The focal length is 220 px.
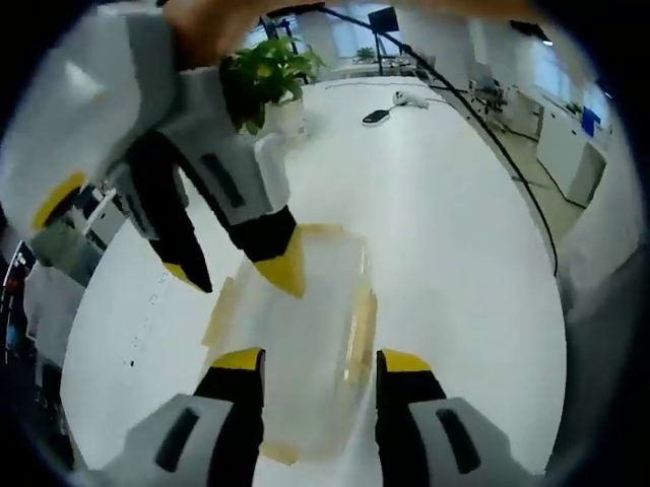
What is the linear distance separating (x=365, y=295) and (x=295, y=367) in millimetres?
99

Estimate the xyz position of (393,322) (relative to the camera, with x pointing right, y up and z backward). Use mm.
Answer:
(67, -67, -187)

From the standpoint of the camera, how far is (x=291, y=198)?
0.343 meters

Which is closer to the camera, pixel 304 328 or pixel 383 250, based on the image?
pixel 304 328

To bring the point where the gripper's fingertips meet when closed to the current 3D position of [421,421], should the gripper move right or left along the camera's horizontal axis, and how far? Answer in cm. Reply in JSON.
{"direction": "right", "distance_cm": 3.3}

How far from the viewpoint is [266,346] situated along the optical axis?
0.662 feet

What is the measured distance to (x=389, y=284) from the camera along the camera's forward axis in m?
0.211

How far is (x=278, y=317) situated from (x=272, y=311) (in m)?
0.010

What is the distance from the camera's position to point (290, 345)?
19.7 centimetres

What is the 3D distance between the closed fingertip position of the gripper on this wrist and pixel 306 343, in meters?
0.082

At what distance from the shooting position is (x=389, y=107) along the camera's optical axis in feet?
1.792

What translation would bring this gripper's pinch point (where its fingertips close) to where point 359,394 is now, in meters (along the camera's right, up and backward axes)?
(0.034, -0.073, -0.030)

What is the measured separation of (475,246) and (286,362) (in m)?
0.245

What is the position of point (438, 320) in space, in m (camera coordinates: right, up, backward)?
(0.109, -0.065, -0.174)

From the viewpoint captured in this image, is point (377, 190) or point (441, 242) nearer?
point (441, 242)

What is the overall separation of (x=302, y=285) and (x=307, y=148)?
0.417 m

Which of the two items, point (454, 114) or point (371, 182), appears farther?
point (454, 114)

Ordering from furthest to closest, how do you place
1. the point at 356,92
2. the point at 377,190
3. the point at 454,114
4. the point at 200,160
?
the point at 356,92
the point at 454,114
the point at 377,190
the point at 200,160

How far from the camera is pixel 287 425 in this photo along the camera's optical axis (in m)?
0.147

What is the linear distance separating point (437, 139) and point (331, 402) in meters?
0.490

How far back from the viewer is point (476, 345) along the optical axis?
0.479 ft

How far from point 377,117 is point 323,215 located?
0.383 meters

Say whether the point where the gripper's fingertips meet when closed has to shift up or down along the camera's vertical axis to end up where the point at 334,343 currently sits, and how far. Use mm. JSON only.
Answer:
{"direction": "down", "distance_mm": 36}

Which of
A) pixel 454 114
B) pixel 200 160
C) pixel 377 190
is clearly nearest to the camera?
pixel 200 160

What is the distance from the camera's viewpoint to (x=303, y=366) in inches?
7.12

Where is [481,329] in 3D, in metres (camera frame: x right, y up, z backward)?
(0.152, -0.074, -0.153)

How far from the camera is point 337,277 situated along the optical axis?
0.762ft
